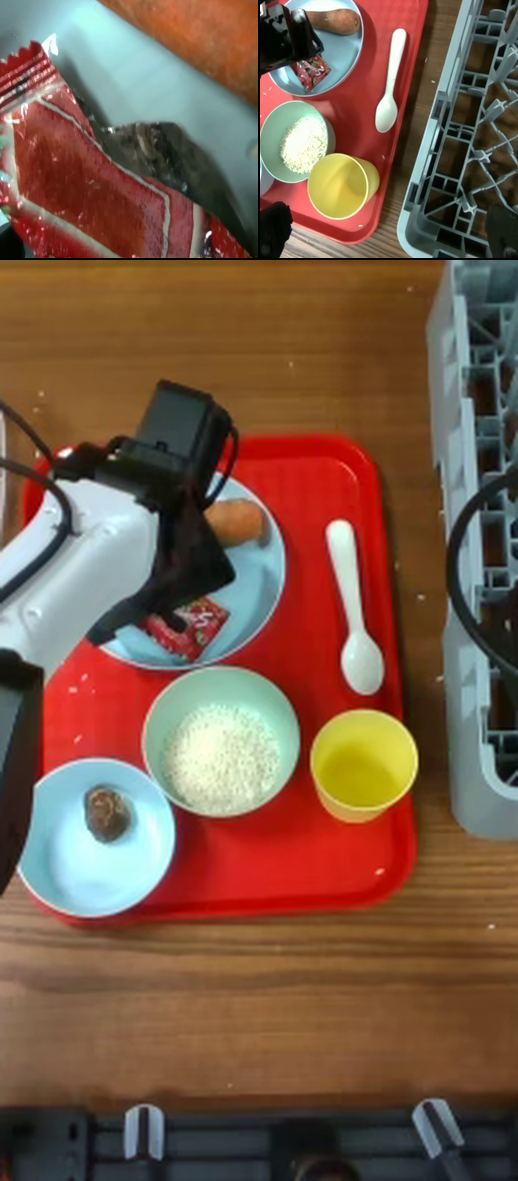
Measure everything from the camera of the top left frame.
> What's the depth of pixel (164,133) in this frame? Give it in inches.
3.5 in, roughly.
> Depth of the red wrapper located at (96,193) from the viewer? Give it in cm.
It's 8.0 cm away.
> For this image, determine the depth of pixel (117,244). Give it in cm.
I'd estimate 7.9 cm.
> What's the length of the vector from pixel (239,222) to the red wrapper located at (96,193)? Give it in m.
Estimated: 0.045 m.
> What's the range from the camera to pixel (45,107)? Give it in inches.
3.2 in or so.
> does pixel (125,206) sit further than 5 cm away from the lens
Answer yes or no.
Yes
